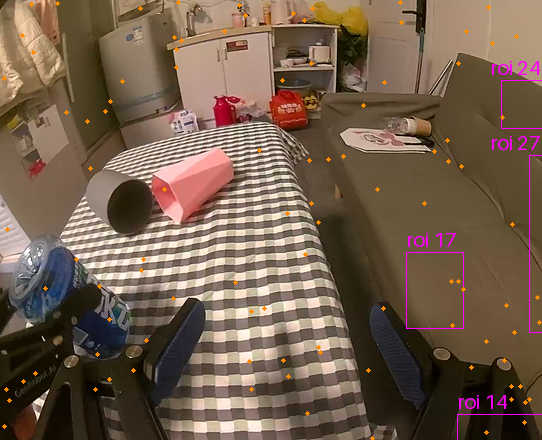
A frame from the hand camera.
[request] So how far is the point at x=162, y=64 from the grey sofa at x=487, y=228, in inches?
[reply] approx 81.5 inches
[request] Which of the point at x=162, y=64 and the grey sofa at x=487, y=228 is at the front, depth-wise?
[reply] The grey sofa at x=487, y=228, it seems.
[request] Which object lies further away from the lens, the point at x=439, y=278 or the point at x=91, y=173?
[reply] Looks like the point at x=91, y=173.
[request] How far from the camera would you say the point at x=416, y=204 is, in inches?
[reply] 22.6 inches, roughly.
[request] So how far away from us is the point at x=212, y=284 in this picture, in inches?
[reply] About 8.5 inches from the camera.
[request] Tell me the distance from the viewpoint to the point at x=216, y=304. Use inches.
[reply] Around 7.9 inches.
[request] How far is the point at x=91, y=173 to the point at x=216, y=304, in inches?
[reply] About 66.9 inches apart.
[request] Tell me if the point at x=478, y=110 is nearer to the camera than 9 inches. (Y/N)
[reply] N
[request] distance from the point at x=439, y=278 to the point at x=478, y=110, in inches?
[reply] About 26.2 inches.
